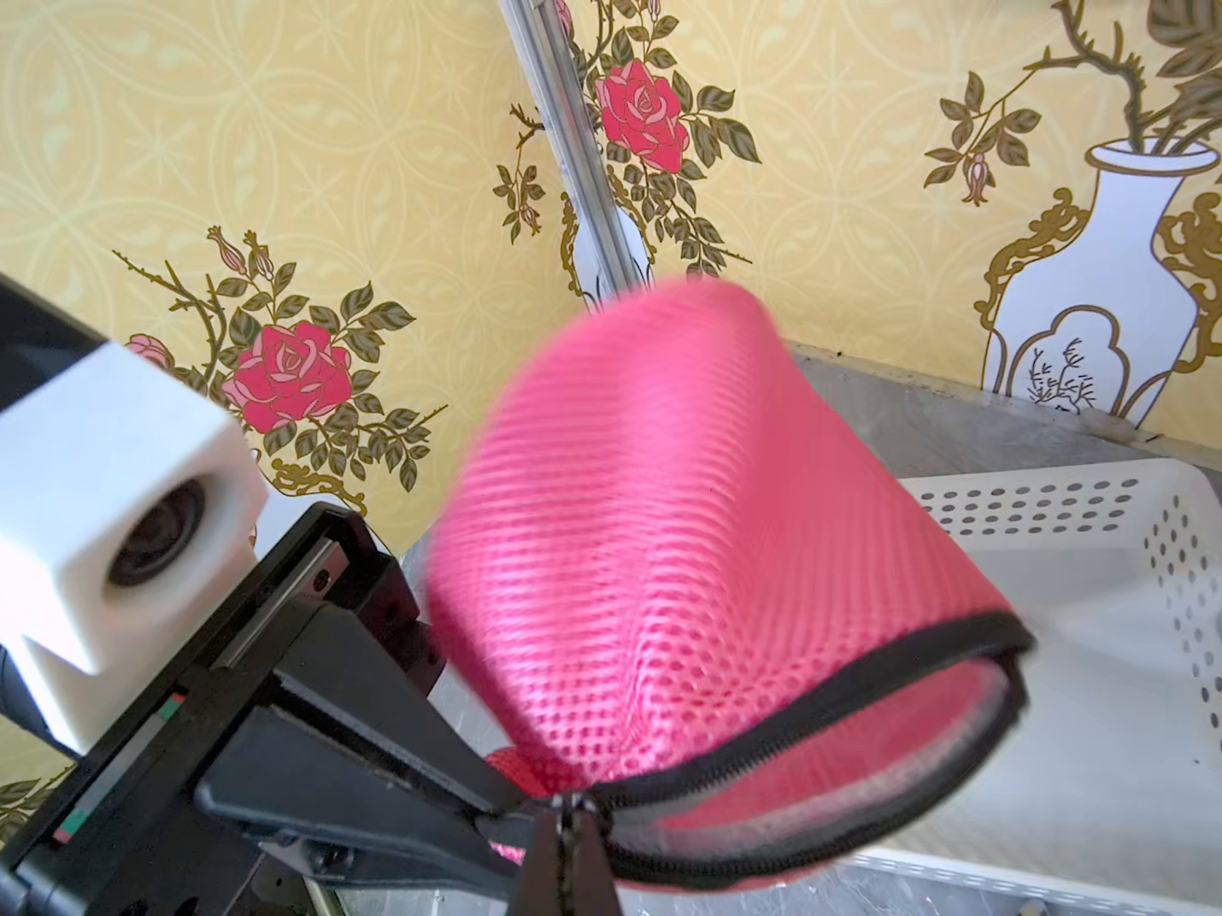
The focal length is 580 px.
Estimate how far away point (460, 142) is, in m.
0.646
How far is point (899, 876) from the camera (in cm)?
37.5
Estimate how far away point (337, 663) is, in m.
0.137
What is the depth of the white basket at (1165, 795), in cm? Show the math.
True size ≈ 26.3 cm
Edge pixels: (1103, 909), (1162, 460)
Size in pixels = √((1162 - 1103)² + (909 - 460)²) = 453 px
Distance = focal length × true size / size in pixels = 580 × 26.3 / 453 = 33.7 cm
